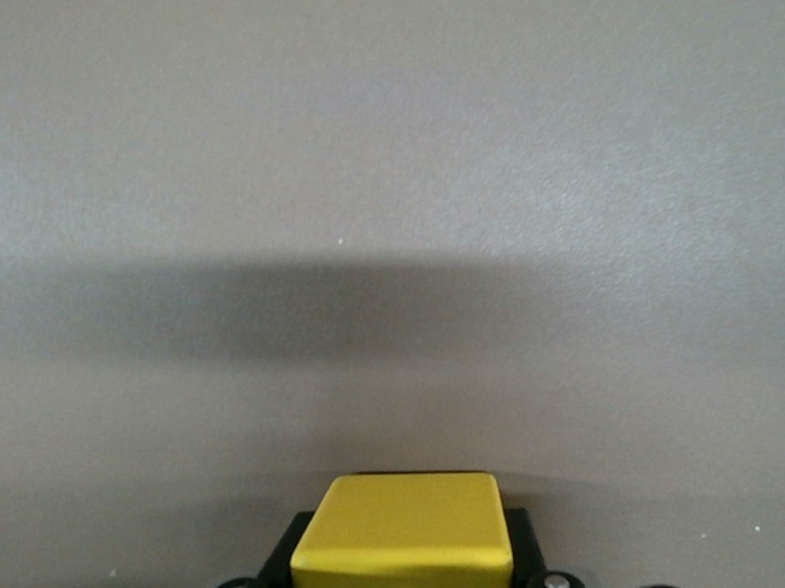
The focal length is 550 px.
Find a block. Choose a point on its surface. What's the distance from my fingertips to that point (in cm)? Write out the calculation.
Where the fingertips would meet: pixel (412, 541), depth ≈ 16.4 cm
Block: pixel (400, 574), depth ≈ 12.0 cm
Ahead = object depth - fingertip depth = 12.0 - 16.4 = -4.4 cm
Right of the fingertips ≈ 0.0 cm
Down from the fingertips ≈ -0.9 cm
Straight-line distance = √(ahead² + right² + down²) = √((-4.4)² + 0.0² + (-0.9)²) = 4.5 cm
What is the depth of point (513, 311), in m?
0.158
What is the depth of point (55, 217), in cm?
15.9
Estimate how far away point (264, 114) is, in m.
0.153
